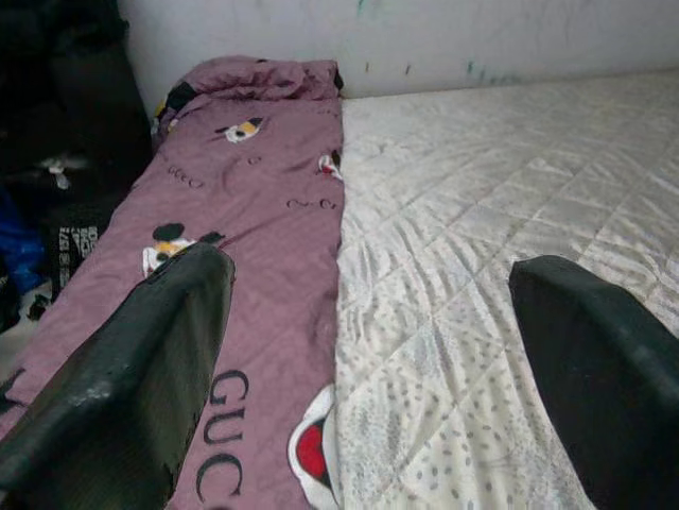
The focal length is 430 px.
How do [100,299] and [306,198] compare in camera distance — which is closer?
[100,299]

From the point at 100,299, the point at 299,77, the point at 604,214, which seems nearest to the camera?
the point at 100,299

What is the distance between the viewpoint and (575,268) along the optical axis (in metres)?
0.090

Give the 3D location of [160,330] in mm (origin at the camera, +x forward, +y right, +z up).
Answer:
(64, -27, -12)

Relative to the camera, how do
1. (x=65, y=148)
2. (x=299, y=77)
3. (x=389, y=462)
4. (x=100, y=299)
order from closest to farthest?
1. (x=389, y=462)
2. (x=100, y=299)
3. (x=65, y=148)
4. (x=299, y=77)

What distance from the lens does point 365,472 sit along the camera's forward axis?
40.7cm

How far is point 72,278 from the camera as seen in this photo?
0.689 meters

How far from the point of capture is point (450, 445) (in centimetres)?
42.0

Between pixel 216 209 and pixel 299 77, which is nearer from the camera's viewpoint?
pixel 216 209

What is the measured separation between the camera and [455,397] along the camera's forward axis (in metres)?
0.462

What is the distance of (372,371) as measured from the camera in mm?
500

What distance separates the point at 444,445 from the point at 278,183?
57.5 cm

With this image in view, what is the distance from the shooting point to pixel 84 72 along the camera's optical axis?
3.308 ft

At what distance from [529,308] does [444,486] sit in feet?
1.184

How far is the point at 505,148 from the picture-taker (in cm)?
94.2

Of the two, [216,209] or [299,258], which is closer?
[299,258]

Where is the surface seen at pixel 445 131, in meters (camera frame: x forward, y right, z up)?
(1.048, 0.256, 0.290)

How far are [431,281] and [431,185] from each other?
28.4cm

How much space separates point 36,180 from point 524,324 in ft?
4.061

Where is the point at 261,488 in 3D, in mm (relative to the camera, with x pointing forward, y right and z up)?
(372, -68, -205)

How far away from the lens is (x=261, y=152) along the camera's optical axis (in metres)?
0.963

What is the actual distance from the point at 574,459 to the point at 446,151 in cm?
93.5

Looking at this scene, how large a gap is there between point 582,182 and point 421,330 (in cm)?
49.2
